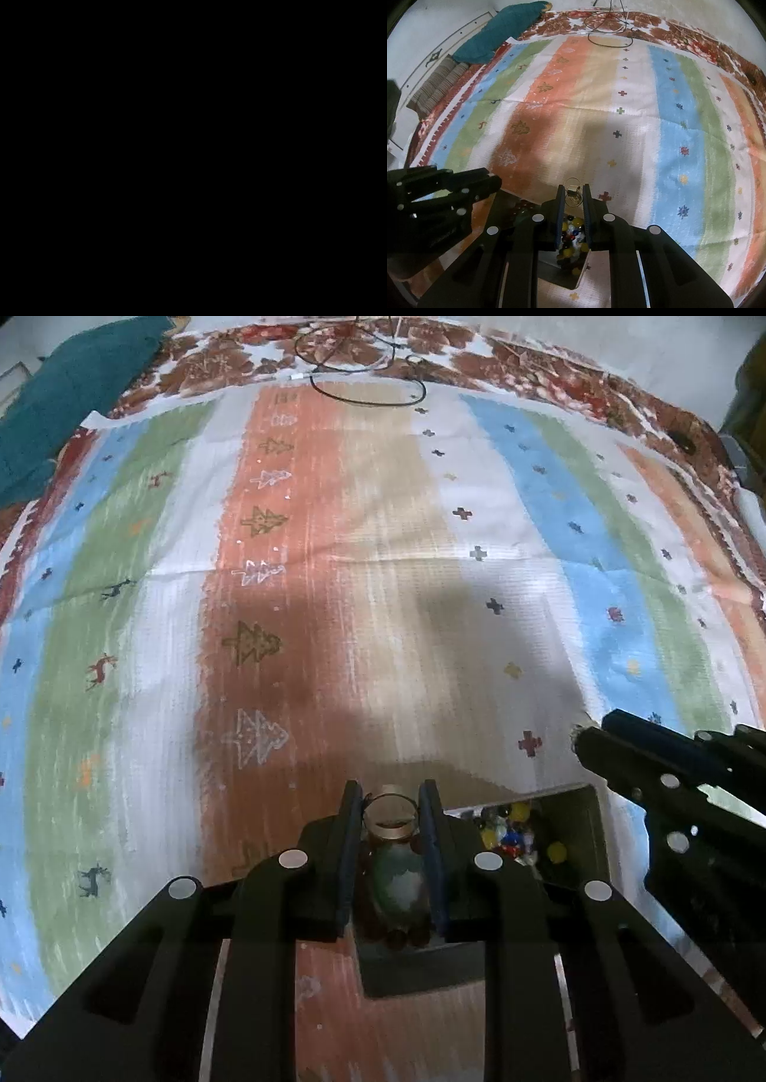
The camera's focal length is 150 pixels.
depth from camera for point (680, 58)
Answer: 0.361 m
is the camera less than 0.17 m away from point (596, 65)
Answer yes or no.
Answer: no
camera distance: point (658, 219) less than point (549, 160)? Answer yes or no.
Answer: yes
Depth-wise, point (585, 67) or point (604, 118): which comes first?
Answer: point (604, 118)
